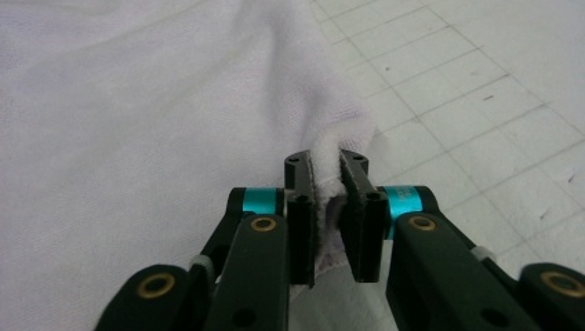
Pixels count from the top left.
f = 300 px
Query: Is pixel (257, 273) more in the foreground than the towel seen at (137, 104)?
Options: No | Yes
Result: Yes
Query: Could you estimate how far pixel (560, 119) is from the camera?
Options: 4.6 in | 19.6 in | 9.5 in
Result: 4.6 in
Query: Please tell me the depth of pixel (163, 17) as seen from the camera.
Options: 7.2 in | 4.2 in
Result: 7.2 in
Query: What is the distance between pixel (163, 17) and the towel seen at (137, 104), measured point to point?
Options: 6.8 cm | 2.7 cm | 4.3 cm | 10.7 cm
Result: 6.8 cm
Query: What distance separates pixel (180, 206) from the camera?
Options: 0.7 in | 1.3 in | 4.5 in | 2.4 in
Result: 4.5 in
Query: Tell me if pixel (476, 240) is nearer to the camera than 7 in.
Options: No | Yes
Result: Yes
